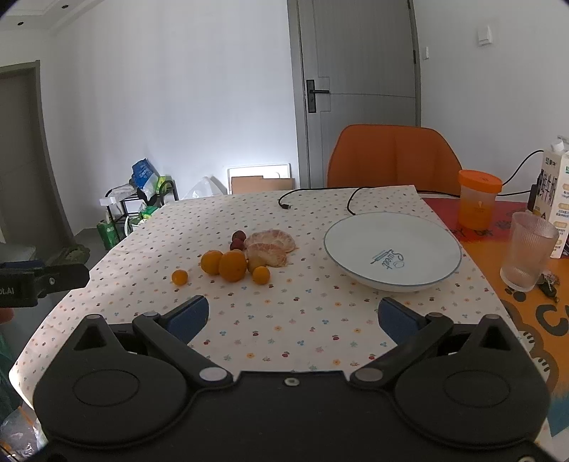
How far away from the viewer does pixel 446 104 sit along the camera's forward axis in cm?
120.4

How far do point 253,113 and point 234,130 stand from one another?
18.6 cm

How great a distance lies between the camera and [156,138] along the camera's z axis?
180.8 cm

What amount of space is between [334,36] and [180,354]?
1921 millimetres

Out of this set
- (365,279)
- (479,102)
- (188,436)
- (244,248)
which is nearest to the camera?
(188,436)

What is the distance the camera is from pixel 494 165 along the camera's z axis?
871mm

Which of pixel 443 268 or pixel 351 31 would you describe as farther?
pixel 351 31

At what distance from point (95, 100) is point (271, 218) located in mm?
2319

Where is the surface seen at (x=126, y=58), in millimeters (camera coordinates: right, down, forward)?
(-1363, -1446, 1485)

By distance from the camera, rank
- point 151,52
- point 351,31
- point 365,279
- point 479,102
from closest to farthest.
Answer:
point 365,279, point 479,102, point 351,31, point 151,52

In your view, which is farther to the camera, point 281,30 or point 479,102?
point 281,30

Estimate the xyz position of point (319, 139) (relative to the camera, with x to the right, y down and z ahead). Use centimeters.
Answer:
(18.9, -65.2, 174.4)

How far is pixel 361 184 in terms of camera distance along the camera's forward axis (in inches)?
32.26

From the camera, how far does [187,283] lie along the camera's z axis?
37.5 cm

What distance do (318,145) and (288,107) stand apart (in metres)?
0.339

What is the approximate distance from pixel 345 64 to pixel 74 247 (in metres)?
2.916

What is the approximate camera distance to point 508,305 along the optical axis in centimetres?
26.7

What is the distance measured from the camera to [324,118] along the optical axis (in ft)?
5.483

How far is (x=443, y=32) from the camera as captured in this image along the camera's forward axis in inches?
38.10

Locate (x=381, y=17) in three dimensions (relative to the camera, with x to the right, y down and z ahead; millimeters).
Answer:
(607, -1490, 1283)

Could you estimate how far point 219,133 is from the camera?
1779 millimetres

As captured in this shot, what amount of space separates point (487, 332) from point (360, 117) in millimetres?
1831

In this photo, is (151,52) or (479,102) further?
(151,52)
